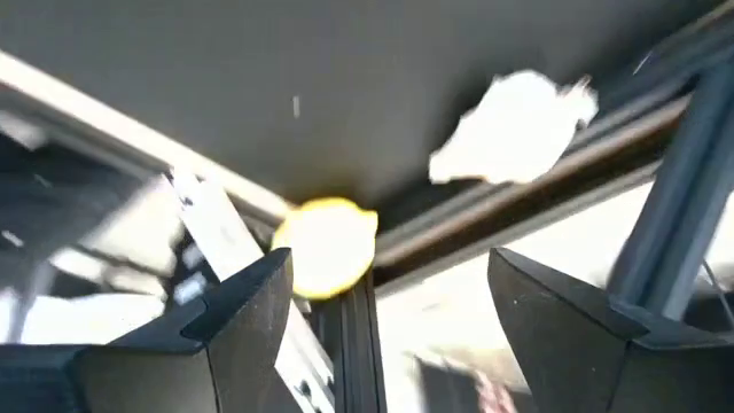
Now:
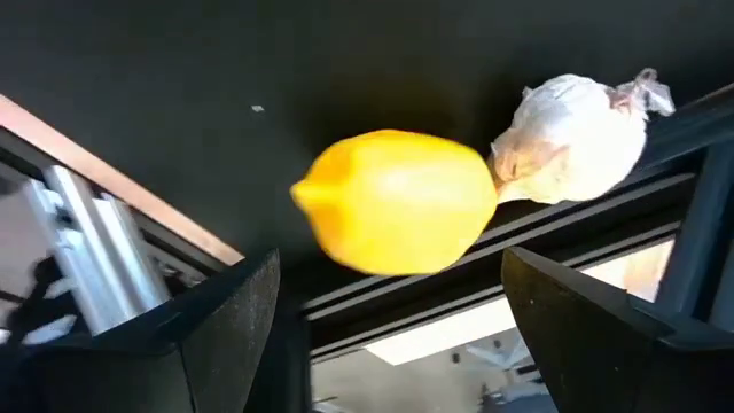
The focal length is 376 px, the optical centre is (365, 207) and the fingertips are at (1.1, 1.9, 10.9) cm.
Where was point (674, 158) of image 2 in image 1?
[662, 89]
